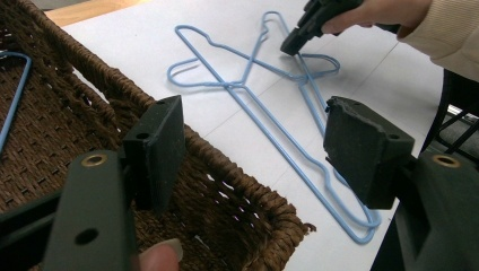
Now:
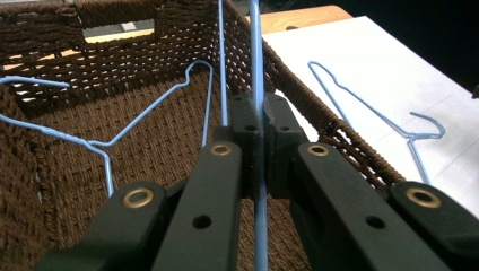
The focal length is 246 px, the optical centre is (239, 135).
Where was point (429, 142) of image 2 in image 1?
[327, 79]
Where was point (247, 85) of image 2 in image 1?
[50, 64]
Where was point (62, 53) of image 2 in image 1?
out of view
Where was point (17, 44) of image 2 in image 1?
out of view
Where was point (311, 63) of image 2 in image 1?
[179, 28]
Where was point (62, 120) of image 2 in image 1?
out of view
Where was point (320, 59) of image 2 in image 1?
[191, 22]
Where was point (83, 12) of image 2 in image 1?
out of view
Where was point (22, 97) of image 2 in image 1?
out of view
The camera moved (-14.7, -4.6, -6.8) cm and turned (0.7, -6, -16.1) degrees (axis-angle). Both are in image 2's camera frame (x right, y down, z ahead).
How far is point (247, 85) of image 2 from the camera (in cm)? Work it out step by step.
In image 1: (50, 64)
Lens distortion: small
Corrected for the turn = (50, 64) rotated by (-0.7, 6, 16.1) degrees = (112, 29)
Shift in x = 112 - 247 = -135 px
Pixels from centre = 112 - 239 = -127 px
Depth = (focal length · move right - pixels from centre · move ahead) / shift = (246 · (-14.7) - (-127) · (-6.8)) / (-135) = (-3616.2 - 863.6) / (-135) = -4479.8 / (-135) = 33.2 cm
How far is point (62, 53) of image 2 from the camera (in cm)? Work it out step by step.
In image 1: out of view, so can't triangulate
Depth by eye ≈ 26.8 cm
